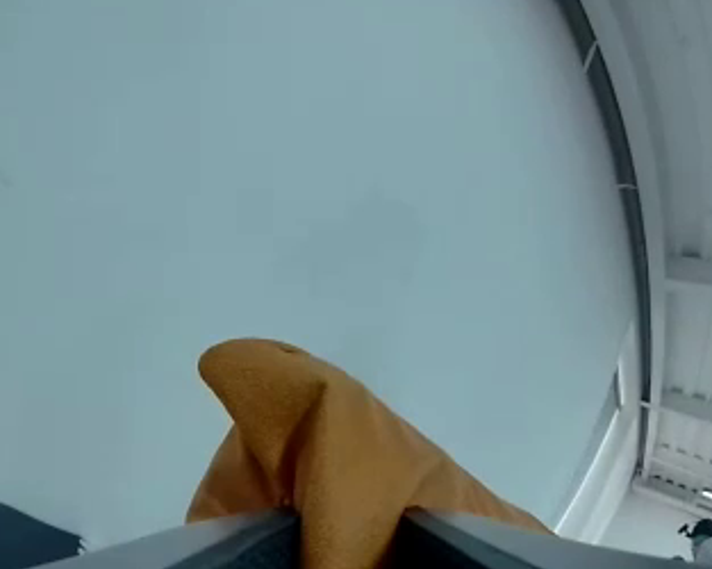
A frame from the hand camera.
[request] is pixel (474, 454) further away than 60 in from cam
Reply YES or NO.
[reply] NO
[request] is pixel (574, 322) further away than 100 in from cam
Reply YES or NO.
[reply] NO
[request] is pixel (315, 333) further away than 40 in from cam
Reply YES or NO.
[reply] NO
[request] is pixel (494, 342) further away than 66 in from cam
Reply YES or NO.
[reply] NO
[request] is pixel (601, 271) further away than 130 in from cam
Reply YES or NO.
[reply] NO
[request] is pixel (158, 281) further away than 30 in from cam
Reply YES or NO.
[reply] NO
